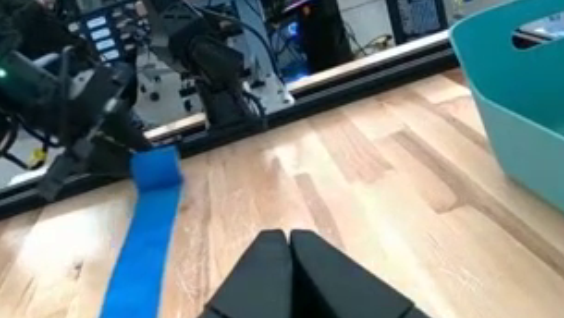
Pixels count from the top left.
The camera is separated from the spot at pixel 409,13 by 263.9 centimetres.
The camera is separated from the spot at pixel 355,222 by 48.7 centimetres.
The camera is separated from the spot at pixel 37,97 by 62.4 centimetres.
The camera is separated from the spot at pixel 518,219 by 42.8 centimetres.
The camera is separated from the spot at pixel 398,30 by 268.6 centimetres.
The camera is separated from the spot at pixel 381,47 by 348.1 centimetres.
